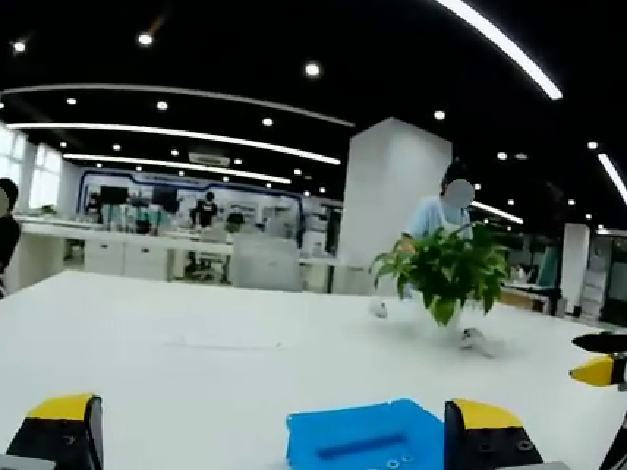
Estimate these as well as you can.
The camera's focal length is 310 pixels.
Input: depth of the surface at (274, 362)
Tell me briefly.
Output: Maybe 0.53 metres.
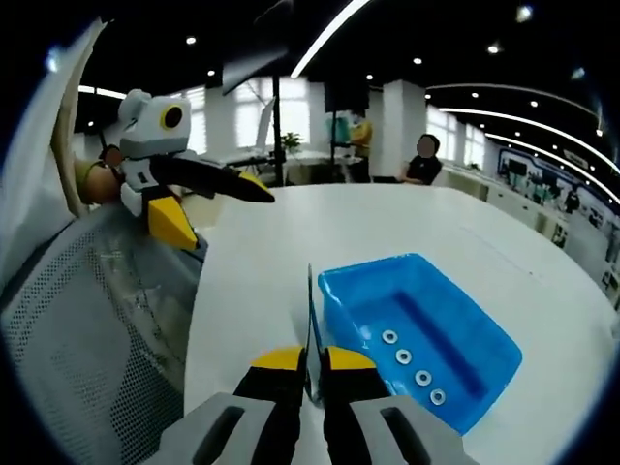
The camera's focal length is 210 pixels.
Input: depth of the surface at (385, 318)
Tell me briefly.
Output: Maybe 0.20 metres.
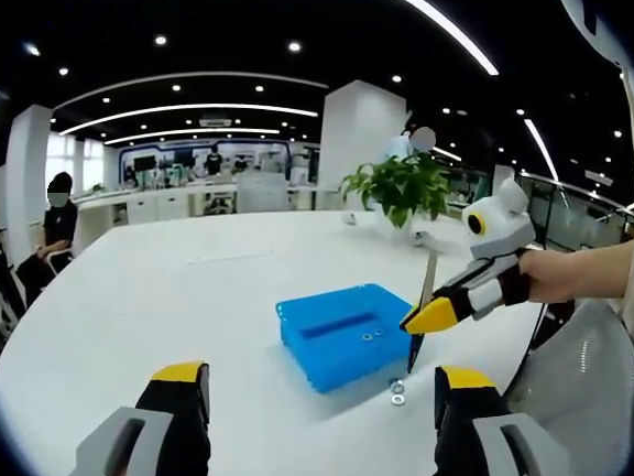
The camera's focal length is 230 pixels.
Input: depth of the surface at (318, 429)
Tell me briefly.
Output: Maybe 0.16 metres.
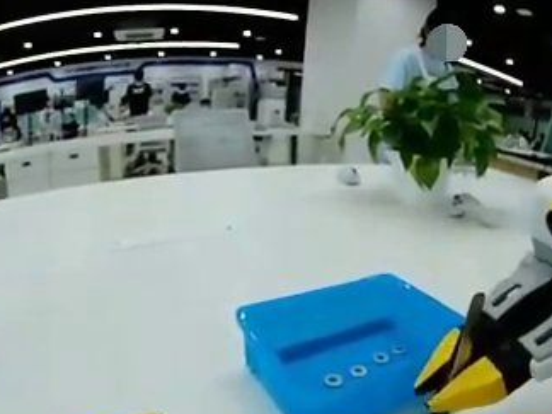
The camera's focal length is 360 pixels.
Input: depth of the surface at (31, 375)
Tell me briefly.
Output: Maybe 0.25 metres.
